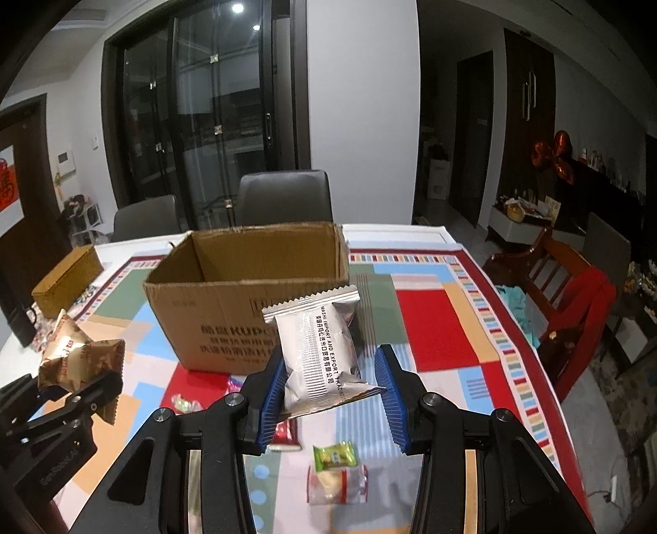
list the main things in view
A two-fingered gripper, small wrapped snacks, an open box, a patchwork-patterned tablecloth, chairs, dark-framed glass doors and red balloons.
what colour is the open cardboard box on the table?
brown
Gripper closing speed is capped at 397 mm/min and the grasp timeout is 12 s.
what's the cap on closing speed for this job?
397 mm/min
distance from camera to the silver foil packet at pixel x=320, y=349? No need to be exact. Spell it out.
Ten centimetres.
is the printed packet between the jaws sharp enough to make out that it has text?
yes, reasonably sharp
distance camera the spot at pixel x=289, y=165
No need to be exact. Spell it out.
One hundred thirty-seven centimetres.
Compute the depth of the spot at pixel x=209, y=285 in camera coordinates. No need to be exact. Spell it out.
Twenty-two centimetres.
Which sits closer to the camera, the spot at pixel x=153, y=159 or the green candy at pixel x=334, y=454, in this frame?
The green candy at pixel x=334, y=454.
